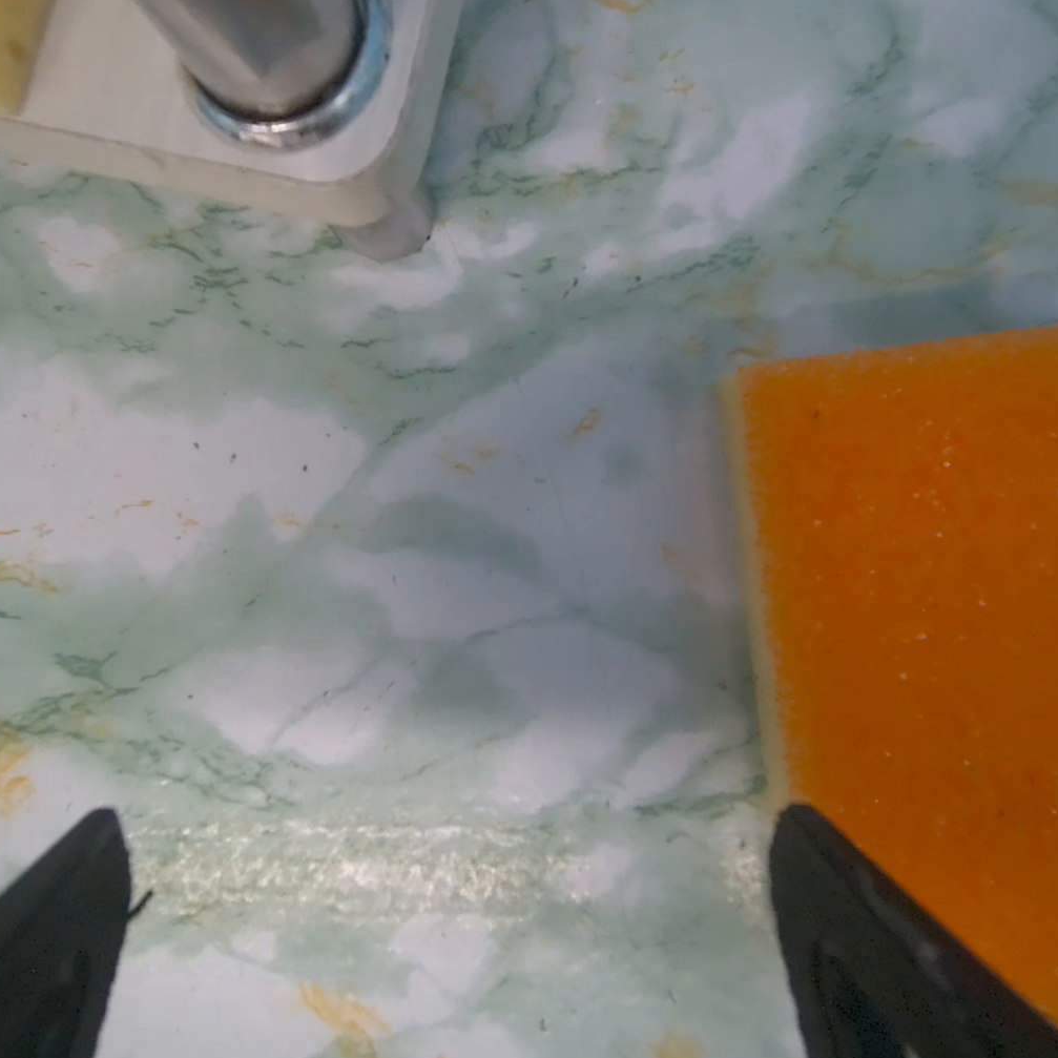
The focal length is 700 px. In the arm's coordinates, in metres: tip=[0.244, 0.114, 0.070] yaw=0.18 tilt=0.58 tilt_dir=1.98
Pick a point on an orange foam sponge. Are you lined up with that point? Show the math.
Orange foam sponge: pixel (990, 711)
Going straight down, the gripper lands at: (479, 715)
Error right in the image ≈ 0.090 m
Error up in the image ≈ 0.009 m
Image right, in the arm's axes = (cos(yaw), sin(yaw)) = (cos(0.18), sin(0.18)) = (0.984, 0.179)
Image up, in the arm's axes = (-sin(yaw), cos(yaw)) = (-0.179, 0.984)
Move = error right × image right + error up × image up = 0.090 × (0.984, 0.179) + 0.009 × (-0.179, 0.984) = (0.087, 0.025) m
Target = tip + move = (0.244, 0.114) + (0.087, 0.025) = (0.331, 0.139) m
Length of the move = √(0.087² + 0.025²) = 0.091 m
Lined up (within 0.02 m)? 0.091 ≥ 0.02, so no
